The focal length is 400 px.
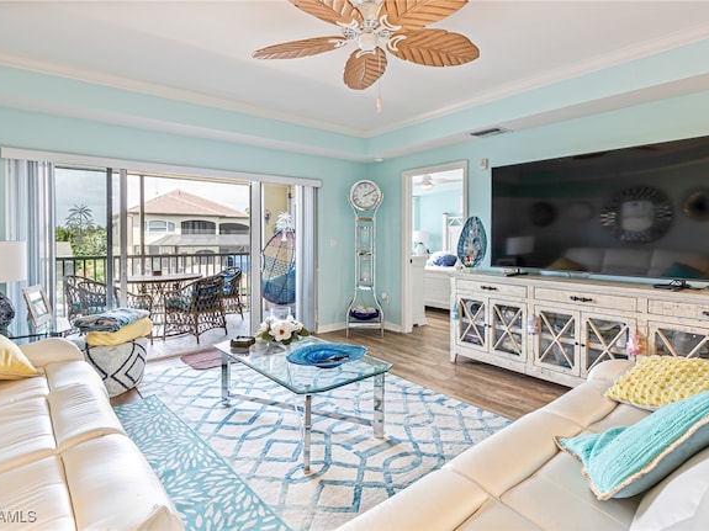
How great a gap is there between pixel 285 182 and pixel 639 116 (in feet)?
11.2

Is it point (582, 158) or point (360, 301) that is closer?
point (582, 158)

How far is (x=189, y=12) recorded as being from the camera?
7.36 ft

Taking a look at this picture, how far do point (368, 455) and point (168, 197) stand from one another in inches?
155

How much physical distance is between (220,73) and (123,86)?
85 centimetres

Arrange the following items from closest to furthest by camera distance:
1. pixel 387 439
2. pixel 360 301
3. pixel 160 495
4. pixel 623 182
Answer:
1. pixel 160 495
2. pixel 387 439
3. pixel 623 182
4. pixel 360 301

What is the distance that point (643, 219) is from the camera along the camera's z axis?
9.67 feet

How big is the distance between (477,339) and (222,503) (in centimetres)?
266

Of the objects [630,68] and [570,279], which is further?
[570,279]

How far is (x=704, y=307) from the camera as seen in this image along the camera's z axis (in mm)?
2503

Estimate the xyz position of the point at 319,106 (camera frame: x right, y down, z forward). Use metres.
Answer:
(-0.34, -1.57, 3.90)

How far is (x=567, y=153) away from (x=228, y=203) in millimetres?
3691

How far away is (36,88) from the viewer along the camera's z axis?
113 inches

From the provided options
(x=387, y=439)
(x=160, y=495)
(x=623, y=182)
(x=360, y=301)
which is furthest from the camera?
(x=360, y=301)

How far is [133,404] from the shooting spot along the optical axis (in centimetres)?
288

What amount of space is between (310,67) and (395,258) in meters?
2.77

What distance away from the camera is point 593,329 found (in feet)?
9.82

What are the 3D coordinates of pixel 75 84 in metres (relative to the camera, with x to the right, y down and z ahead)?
(-2.16, -1.41, 3.02)

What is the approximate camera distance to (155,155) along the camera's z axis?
378 cm

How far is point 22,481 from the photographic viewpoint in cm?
119

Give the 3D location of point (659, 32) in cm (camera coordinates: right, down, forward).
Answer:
(192, -147, 256)

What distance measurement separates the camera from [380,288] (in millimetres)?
5449

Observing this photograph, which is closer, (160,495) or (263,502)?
(160,495)
